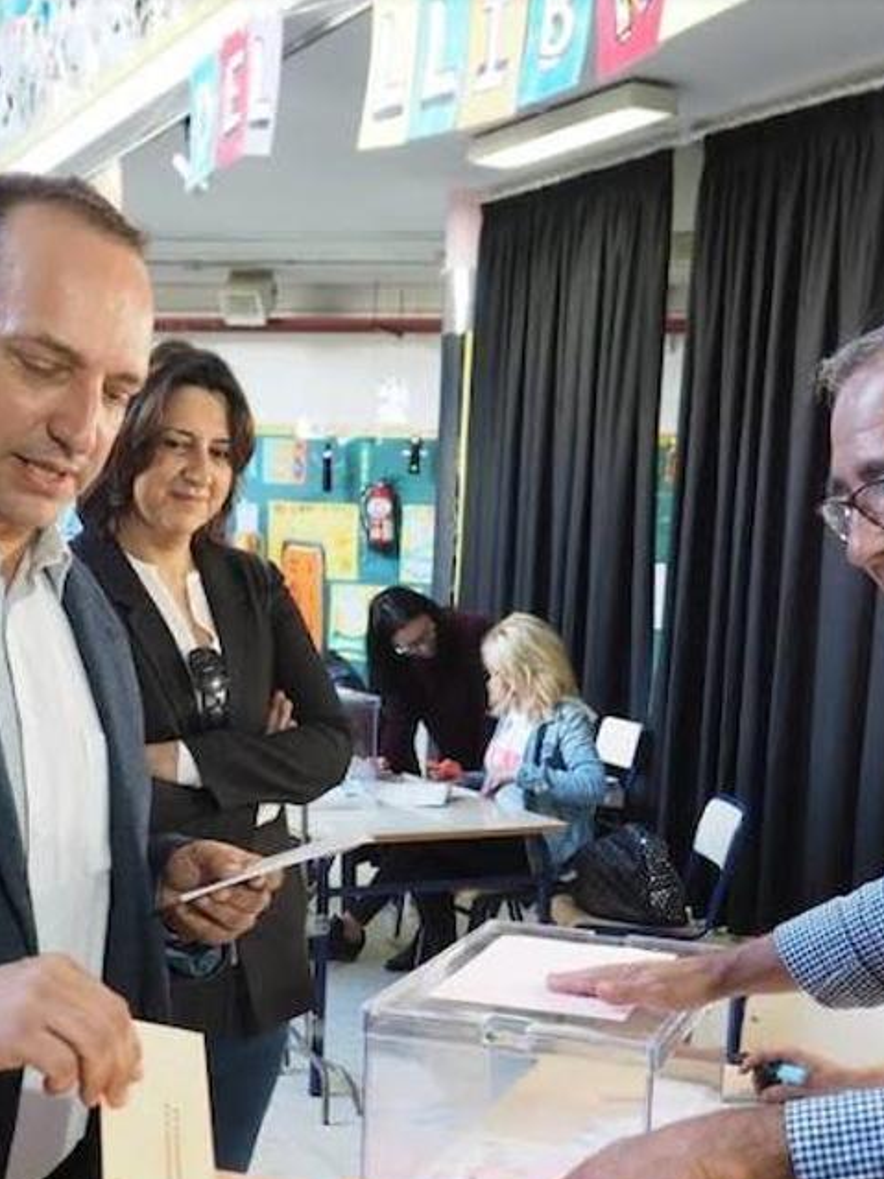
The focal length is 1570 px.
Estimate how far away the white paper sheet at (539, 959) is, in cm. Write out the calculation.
Opposite edges: (428, 996), (672, 956)
Real span ~ 25.0 cm
Span in pixels = sqrt((672 - 428)**2 + (996 - 956)**2) = 247 px
Distance = focal length * real span / span in pixels = 1570 * 25.0 / 247 = 158.9 cm
